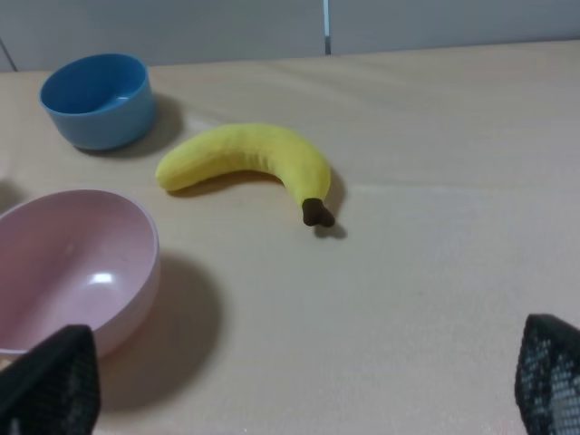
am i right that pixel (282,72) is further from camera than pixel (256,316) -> yep
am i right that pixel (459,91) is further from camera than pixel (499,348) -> yep
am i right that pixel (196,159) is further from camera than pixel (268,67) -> nope
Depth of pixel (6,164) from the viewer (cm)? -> 58.7 cm
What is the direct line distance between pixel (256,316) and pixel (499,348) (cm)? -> 18.2 cm
